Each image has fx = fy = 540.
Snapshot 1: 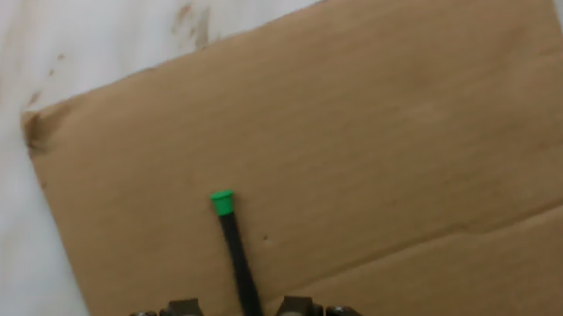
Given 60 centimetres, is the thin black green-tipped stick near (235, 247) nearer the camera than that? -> Yes.
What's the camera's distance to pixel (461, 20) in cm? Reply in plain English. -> Relative to the camera, pixel (461, 20) sits at a depth of 29.9 centimetres.
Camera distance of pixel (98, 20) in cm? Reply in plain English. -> From the lens, pixel (98, 20) is about 29.6 centimetres away.
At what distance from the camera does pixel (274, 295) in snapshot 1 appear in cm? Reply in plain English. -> Along the camera's viewing axis, pixel (274, 295) in snapshot 1 is 29.4 centimetres out.
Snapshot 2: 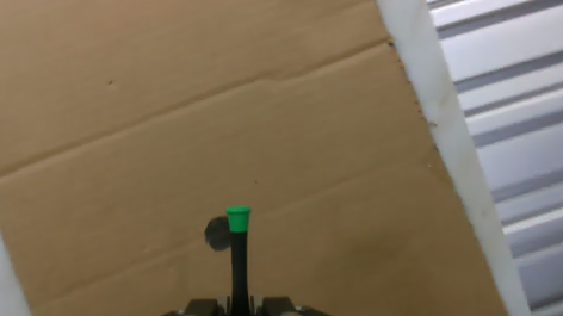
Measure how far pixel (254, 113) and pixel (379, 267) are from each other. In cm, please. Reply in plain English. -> Measured point to point, pixel (254, 113) and pixel (379, 267) are 13.1 centimetres apart.
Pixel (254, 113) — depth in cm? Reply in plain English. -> The camera is separated from pixel (254, 113) by 35.8 centimetres.
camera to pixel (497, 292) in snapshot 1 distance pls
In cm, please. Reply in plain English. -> From where the picture was taken, pixel (497, 292) in snapshot 1 is about 30.0 centimetres away.
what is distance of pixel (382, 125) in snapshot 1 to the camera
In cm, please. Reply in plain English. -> The depth of pixel (382, 125) in snapshot 1 is 29.7 centimetres.
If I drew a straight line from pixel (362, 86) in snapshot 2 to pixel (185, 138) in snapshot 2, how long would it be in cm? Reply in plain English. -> distance from pixel (362, 86) in snapshot 2 to pixel (185, 138) in snapshot 2 is roughly 12.3 centimetres
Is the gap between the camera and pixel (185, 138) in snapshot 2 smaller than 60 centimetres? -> Yes.
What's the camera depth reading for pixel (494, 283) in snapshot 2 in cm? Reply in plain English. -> Measured from the camera, pixel (494, 283) in snapshot 2 is 36.7 centimetres away.
